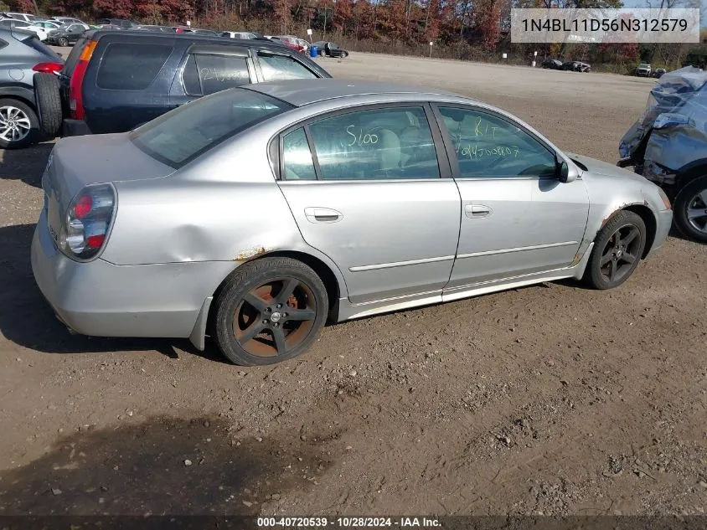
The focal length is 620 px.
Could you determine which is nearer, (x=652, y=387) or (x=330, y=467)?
(x=330, y=467)

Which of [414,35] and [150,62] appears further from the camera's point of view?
[414,35]

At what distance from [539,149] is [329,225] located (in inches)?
72.3

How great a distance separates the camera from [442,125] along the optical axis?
162 inches

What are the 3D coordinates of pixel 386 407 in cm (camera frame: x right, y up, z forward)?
(18, -79, 346)

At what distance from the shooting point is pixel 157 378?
356 cm

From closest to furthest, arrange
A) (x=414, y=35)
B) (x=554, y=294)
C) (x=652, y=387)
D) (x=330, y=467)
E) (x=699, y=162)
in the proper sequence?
(x=330, y=467)
(x=652, y=387)
(x=554, y=294)
(x=699, y=162)
(x=414, y=35)

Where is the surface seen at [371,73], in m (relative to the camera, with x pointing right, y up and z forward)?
(0.92, 9.77, 31.63)

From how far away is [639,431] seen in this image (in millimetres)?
3390

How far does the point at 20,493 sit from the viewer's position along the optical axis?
2642 millimetres

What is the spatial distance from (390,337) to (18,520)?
7.95ft

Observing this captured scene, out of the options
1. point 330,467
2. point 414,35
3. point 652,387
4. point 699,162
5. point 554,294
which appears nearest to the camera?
point 330,467

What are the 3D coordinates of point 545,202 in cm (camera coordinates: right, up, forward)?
(136, 44, 439)

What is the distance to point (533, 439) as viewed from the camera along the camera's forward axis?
327 cm

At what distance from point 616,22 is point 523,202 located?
7715 cm

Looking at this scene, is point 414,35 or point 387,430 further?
point 414,35

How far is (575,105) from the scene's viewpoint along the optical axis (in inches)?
842

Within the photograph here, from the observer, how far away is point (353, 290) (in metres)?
3.87

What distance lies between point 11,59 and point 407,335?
7619mm

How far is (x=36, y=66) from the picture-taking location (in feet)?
28.7

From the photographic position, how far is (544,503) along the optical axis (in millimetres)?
2827

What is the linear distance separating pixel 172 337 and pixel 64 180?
3.49ft

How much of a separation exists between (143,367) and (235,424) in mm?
793
